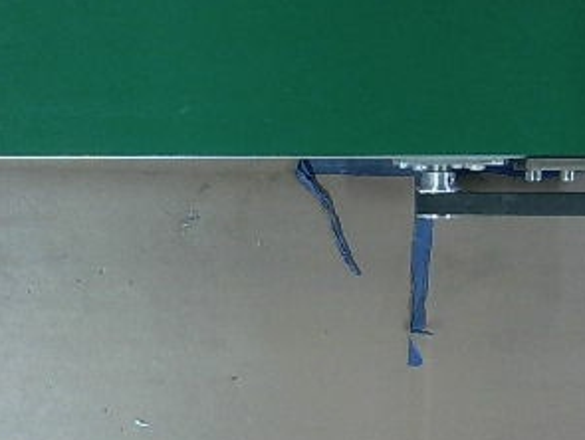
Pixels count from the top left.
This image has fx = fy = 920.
Identify whichever of pixel (502, 123) and pixel (127, 415) lies farther from the camera.

pixel (127, 415)

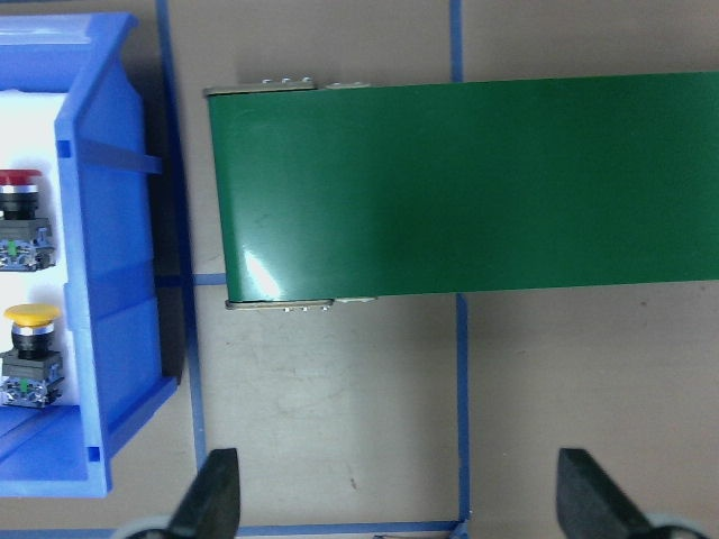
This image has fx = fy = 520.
Identify whichever of pixel (431, 468) and pixel (111, 364) lies farther from the camera.

pixel (431, 468)

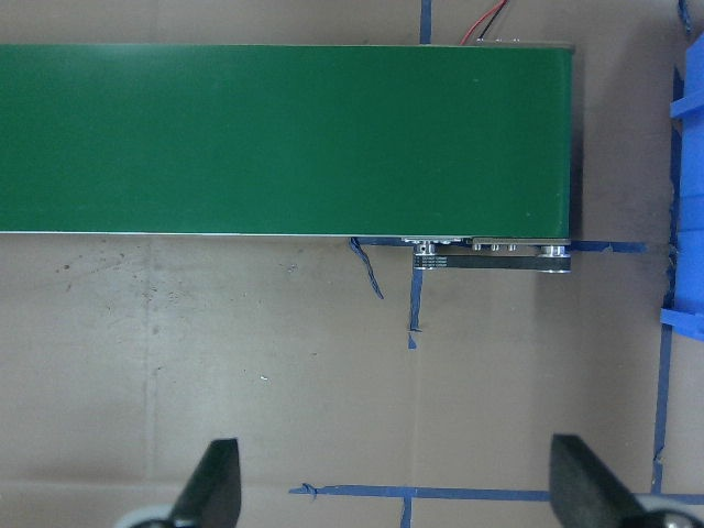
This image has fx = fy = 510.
Identify whichever of pixel (215, 62) and pixel (182, 292) lies farther from the camera.

pixel (182, 292)

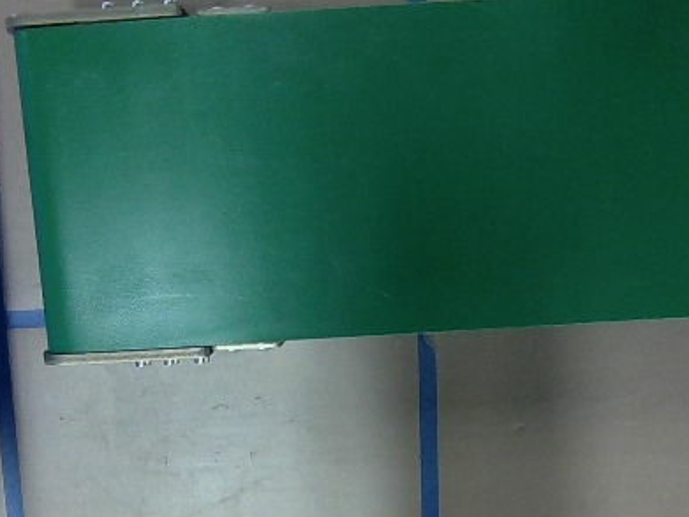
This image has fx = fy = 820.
Identify whichever of pixel (429, 484) and pixel (471, 217) lies farther from the camera.

pixel (429, 484)

